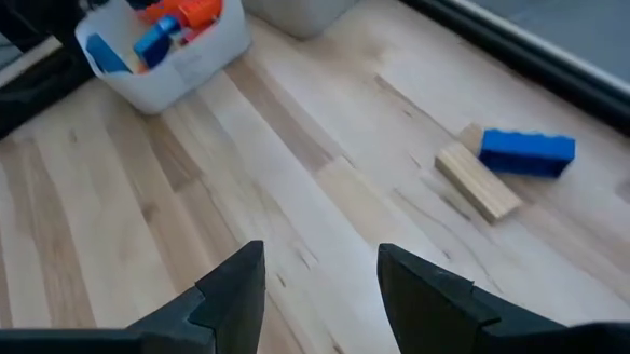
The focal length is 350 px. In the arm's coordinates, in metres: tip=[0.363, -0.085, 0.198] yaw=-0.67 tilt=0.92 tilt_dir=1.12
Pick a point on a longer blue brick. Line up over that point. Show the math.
Longer blue brick: at (530, 154)
Where the gripper would land: (373, 343)
Gap right in the picture ≈ 0.141 m
Gap up in the picture ≈ 0.130 m
Picture right, in the arm's axes = (cos(yaw), sin(yaw)) = (cos(-0.67), sin(-0.67)) = (0.784, -0.621)
Picture up, in the arm's axes = (-sin(yaw), cos(yaw)) = (0.621, 0.784)
Move = gap right × picture right + gap up × picture up = 0.141 × (0.784, -0.621) + 0.130 × (0.621, 0.784) = (0.191, 0.014) m
New position = tip + move = (0.363, -0.085) + (0.191, 0.014) = (0.554, -0.071) m
Distance to move = √(0.191² + 0.014²) = 0.192 m
Lined up before moving (within 0.02 m)? 0.192 ≥ 0.02, so no
